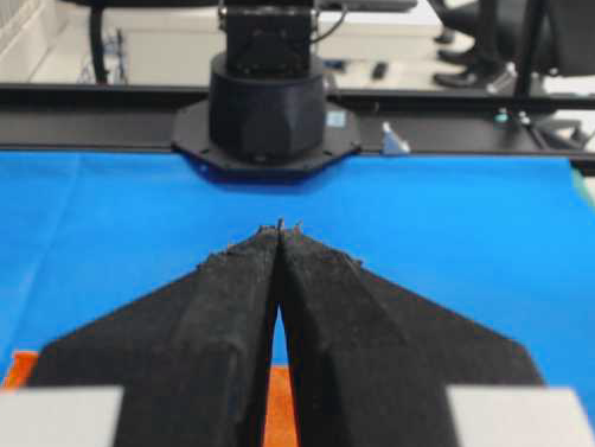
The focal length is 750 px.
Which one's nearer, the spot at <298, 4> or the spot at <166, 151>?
The spot at <298, 4>

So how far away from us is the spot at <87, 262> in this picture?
64.3 centimeters

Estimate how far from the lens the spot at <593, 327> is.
60.2 centimeters

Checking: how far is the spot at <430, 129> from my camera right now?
88.5 centimeters

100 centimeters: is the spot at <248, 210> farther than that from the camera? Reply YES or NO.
NO

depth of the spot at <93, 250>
65.7 centimeters

